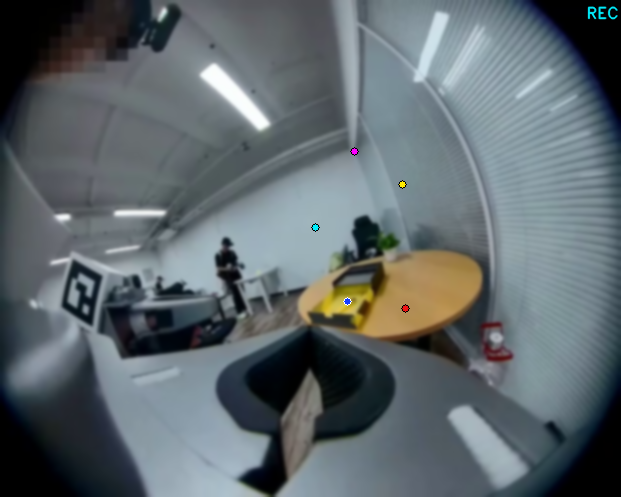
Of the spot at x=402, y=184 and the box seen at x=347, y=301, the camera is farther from the spot at x=402, y=184.
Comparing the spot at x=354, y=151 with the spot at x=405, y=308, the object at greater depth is the spot at x=354, y=151.
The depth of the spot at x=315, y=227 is 3.11 m.
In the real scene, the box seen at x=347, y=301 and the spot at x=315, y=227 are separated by 2.58 m, point to point.
